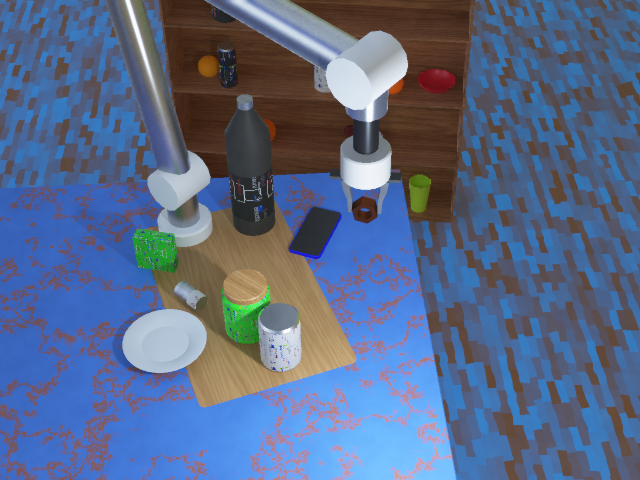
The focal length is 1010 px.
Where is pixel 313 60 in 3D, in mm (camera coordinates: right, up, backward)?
(-10, 268, -1508)

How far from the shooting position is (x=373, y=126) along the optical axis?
1542 millimetres

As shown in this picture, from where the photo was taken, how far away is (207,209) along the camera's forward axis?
2.081 m

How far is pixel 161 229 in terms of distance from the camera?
2.043 metres

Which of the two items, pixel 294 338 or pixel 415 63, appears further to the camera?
pixel 415 63

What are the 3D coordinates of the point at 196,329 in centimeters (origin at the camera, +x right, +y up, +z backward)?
(-22.9, -16.6, -187.3)

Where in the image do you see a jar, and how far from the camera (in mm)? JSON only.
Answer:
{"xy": [244, 304], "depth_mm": 1785}

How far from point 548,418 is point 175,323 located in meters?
1.212

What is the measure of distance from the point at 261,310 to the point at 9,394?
47.0cm

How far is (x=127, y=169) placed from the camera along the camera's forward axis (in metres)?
3.447

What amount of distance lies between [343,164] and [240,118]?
37.7 cm

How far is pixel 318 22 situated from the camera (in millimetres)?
1504

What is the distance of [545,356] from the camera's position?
282.1 cm

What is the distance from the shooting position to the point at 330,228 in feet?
6.803

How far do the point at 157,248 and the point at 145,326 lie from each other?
6.47 inches

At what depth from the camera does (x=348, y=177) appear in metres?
1.596

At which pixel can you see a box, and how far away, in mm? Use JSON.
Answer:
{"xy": [155, 250], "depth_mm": 1964}
